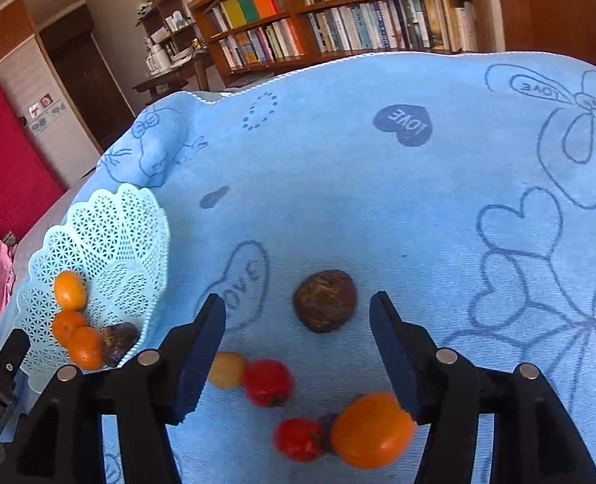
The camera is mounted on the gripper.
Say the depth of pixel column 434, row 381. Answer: 7.0 cm
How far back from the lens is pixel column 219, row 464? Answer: 14.1 cm
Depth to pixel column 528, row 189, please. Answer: 17.9 cm
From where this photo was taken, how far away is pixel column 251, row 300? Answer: 21.3 cm
